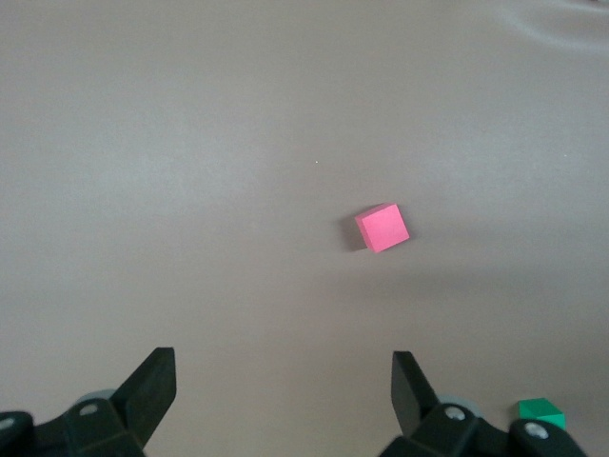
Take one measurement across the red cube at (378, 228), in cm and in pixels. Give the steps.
True size ~ 7.0 cm
Edge pixels: (361, 235), (403, 219)
Size in the image = sqrt((403 - 361)**2 + (235 - 219)**2) = 45 px
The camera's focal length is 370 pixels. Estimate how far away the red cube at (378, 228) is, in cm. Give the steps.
Distance = focal length * true size / size in the image = 370 * 7.0 / 45 = 57.6 cm
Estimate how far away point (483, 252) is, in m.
0.65
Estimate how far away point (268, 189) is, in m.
0.62
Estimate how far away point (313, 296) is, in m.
0.64
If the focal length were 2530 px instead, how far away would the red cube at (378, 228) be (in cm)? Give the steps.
Distance = focal length * true size / size in the image = 2530 * 7.0 / 45 = 393.6 cm
